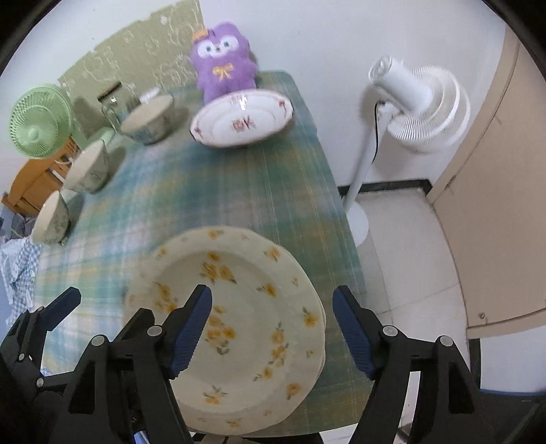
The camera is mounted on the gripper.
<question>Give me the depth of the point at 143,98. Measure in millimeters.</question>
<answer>Roughly 349 millimeters.</answer>
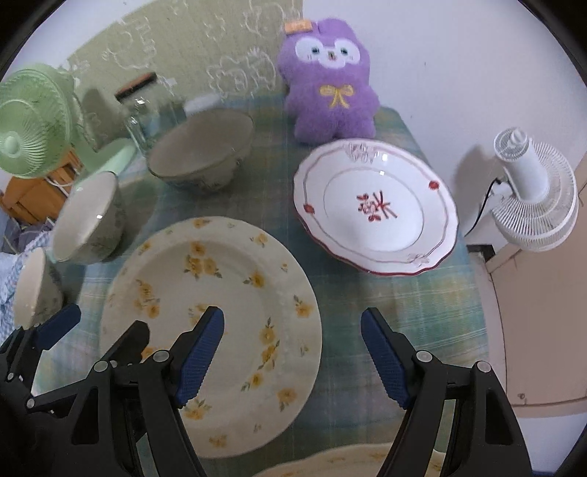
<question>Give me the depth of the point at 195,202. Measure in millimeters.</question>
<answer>Roughly 253 millimeters.</answer>
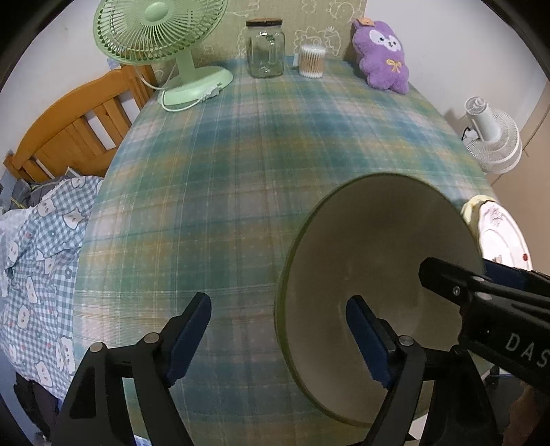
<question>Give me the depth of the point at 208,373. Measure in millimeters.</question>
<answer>Roughly 151 millimeters.</answer>
